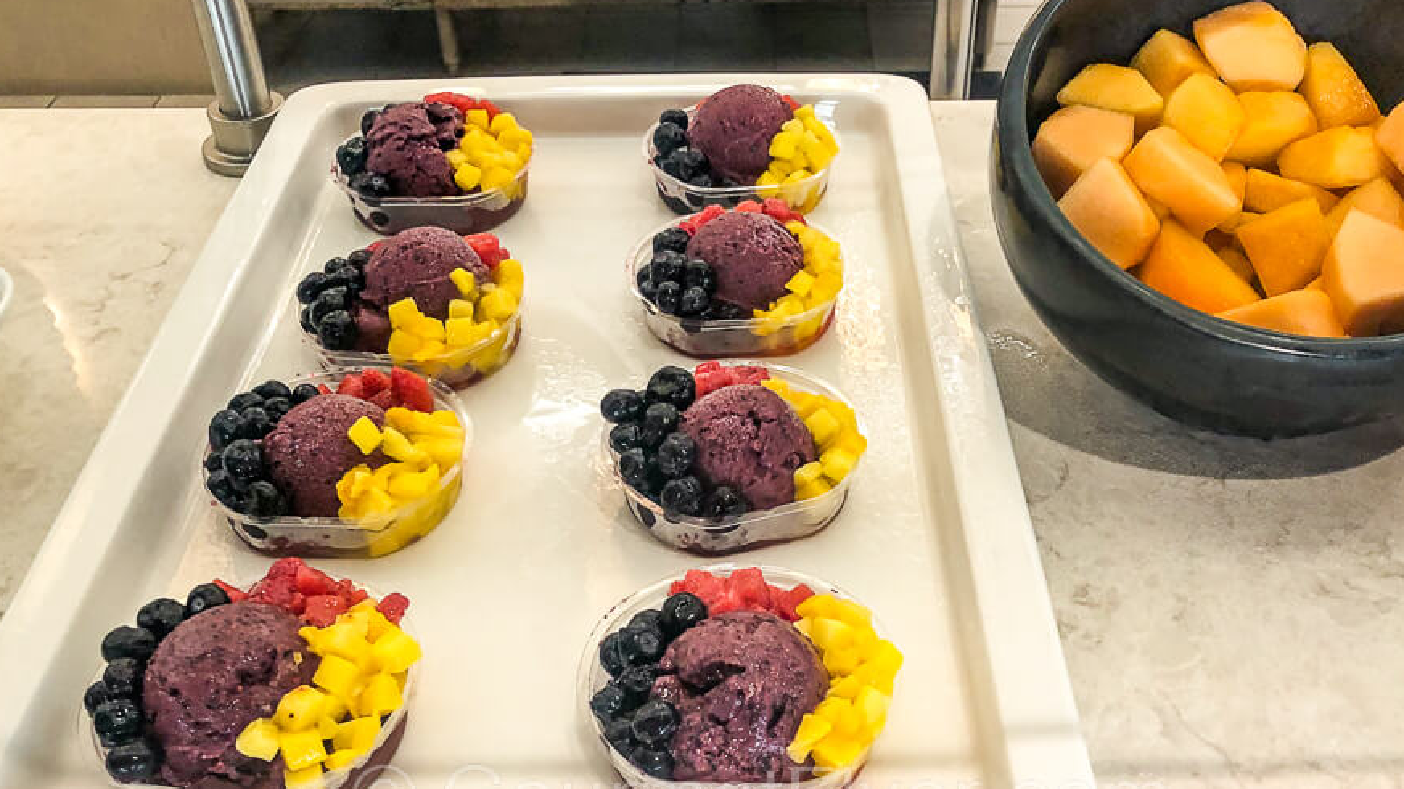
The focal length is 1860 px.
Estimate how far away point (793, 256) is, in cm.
82.6
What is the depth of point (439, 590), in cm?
71.2
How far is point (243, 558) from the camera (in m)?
0.72
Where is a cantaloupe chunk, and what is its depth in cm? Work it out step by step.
Pixel: (1292, 315)
Endpoints: (1224, 310), (1338, 318)
Size in pixels = √((1338 - 1224)² + (318 - 310)²) = 114 px
True size ≈ 4.2 cm
Distance = focal length · true size / size in pixels = 1860 · 4.2 / 114 = 68.5 cm
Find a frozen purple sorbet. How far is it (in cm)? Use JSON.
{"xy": [222, 694], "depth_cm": 62.0}
